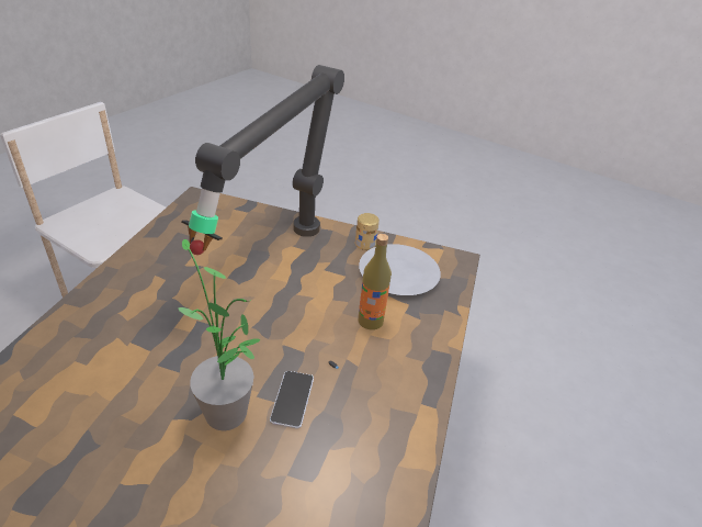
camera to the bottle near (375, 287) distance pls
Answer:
approx. 1.39m
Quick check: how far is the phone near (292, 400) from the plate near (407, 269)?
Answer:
approx. 0.64m
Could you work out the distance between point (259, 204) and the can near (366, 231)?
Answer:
approx. 0.48m
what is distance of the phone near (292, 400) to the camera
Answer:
approx. 1.26m
